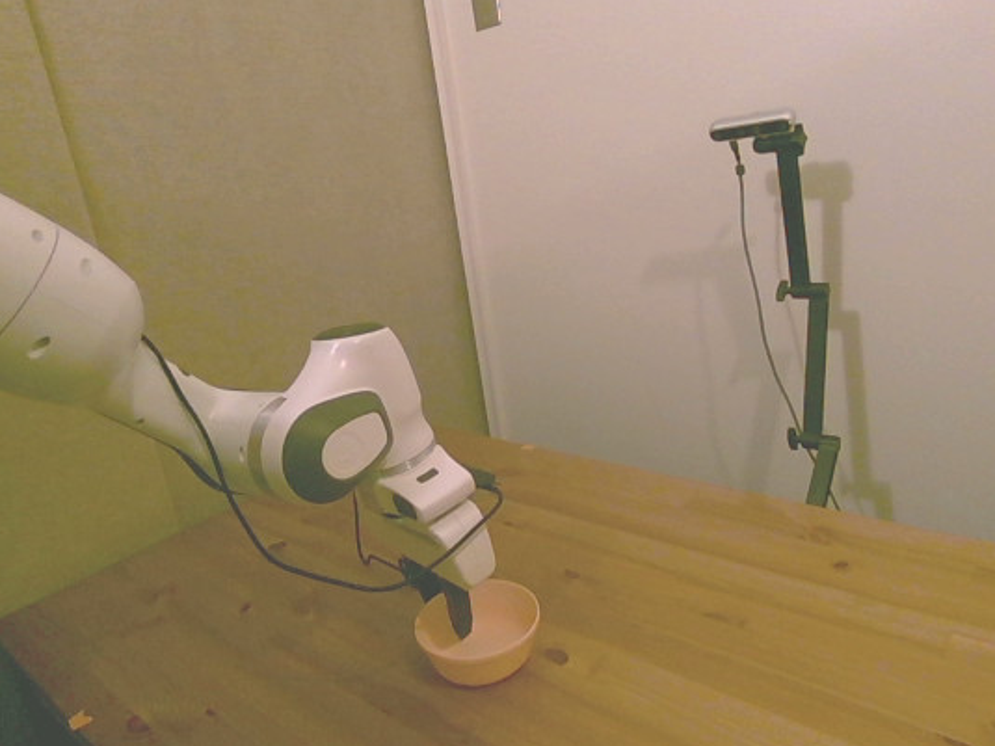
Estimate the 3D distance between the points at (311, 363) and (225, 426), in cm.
9.2
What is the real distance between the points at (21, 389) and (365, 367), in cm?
26.0
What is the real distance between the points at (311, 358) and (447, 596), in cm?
28.2
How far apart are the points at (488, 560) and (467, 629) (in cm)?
12.6
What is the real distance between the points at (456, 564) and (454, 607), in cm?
10.0
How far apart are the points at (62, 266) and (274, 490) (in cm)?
24.9
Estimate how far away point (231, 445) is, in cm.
62.2
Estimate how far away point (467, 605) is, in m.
0.747
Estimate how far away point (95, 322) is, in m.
0.450
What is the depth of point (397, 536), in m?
0.754
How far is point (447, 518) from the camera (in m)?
0.663
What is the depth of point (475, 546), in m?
0.669
